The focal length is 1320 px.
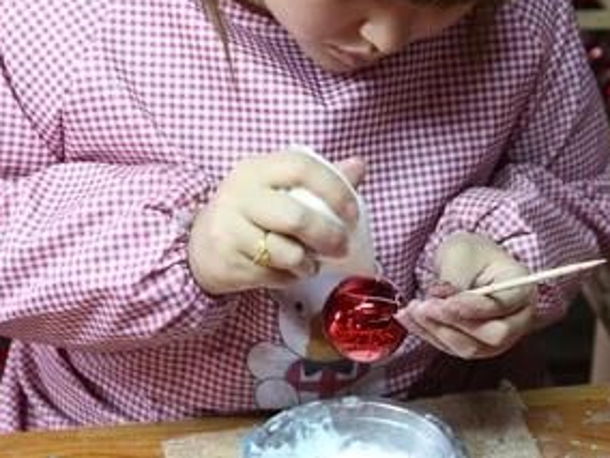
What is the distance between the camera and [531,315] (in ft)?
3.77

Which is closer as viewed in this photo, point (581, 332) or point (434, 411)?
point (434, 411)

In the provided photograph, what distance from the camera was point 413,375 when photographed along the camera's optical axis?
1315mm

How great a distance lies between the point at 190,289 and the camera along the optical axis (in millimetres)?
1092

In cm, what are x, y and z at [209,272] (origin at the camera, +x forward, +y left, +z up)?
(106, 8, -3)

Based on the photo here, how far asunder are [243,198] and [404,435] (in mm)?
271

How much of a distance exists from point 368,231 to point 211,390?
0.94 feet

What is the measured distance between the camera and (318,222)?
98cm

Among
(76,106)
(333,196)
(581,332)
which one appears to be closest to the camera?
(333,196)

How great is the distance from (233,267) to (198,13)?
0.28 m

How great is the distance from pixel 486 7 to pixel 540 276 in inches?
12.1

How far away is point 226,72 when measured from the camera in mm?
1195

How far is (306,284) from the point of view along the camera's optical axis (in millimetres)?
1194

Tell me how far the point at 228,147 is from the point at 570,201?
1.15ft

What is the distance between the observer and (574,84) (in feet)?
4.34

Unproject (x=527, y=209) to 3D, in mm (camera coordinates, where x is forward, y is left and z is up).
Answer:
(1219, -206, 18)

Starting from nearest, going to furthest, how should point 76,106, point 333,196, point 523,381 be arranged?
point 333,196 → point 76,106 → point 523,381

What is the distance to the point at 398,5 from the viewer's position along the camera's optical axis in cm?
98

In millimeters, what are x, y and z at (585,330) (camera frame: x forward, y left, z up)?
(2817, -601, -217)

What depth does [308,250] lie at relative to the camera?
3.30 feet

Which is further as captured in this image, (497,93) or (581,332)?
(581,332)

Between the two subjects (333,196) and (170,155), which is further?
(170,155)

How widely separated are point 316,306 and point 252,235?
0.23m
